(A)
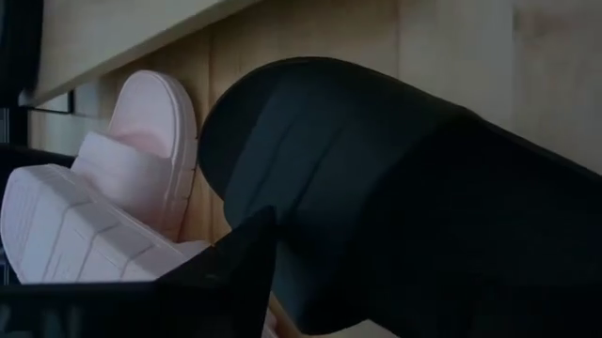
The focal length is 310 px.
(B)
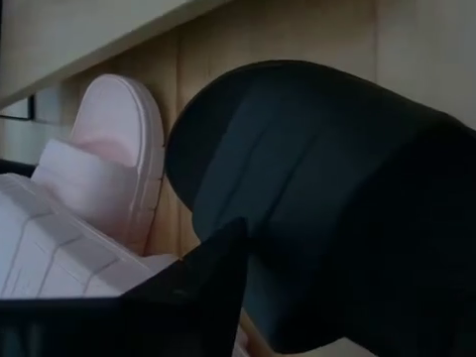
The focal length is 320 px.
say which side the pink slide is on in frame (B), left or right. Left.
